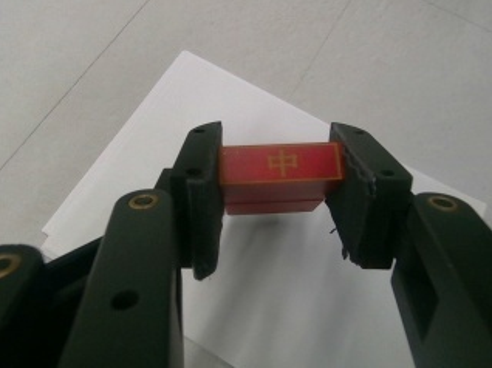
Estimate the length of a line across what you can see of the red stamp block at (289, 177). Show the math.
Physical size ≈ 3.3 cm
Endpoints: (220, 180), (344, 175)
Apparent size = √((344 - 220)² + (180 - 175)²) = 124 px
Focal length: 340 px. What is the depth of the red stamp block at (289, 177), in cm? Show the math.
Depth = focal length × physical size / apparent size = 340 × 3.3 / 124 = 9.0 cm
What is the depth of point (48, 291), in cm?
6.2
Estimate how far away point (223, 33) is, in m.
0.171
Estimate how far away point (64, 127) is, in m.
0.151
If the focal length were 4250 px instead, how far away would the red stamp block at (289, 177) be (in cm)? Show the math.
Depth = focal length × physical size / apparent size = 4250 × 3.3 / 124 = 113.1 cm
